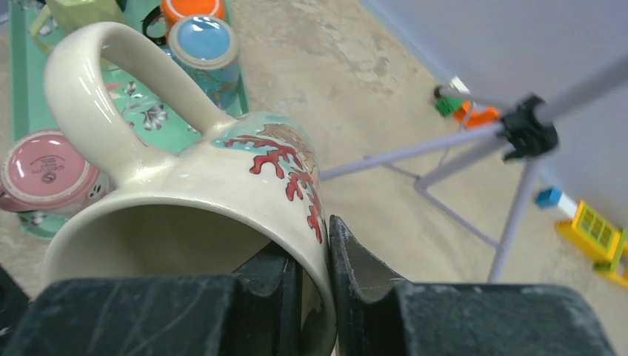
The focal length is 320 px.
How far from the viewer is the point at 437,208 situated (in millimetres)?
545

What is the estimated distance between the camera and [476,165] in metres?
0.59

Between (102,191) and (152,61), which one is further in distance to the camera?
(102,191)

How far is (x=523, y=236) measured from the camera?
22.45 inches

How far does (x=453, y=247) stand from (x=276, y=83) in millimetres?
402

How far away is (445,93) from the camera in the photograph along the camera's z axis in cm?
58.0

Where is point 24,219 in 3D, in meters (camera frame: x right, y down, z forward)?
(-0.365, 0.045, 0.393)

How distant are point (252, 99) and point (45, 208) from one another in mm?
308

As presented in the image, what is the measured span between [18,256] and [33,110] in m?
0.20

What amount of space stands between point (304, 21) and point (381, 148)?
27.8 cm

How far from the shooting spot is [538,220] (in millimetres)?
587

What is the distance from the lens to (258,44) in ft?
1.82

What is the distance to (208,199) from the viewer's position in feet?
0.29

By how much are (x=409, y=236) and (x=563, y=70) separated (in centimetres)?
34.9

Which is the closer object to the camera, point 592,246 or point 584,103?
point 584,103

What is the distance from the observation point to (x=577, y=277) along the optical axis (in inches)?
22.52

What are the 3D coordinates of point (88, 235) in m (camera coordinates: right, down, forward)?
(-0.078, 0.018, 0.107)

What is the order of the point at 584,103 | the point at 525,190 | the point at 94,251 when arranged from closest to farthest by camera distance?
the point at 94,251
the point at 584,103
the point at 525,190

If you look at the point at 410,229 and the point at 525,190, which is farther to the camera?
the point at 410,229

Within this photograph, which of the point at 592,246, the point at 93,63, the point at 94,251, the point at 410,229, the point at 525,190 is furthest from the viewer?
the point at 592,246

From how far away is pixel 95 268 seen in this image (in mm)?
114

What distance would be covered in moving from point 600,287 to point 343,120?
55.7 cm

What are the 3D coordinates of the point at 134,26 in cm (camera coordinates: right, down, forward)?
(-29.6, -24.8, 50.6)
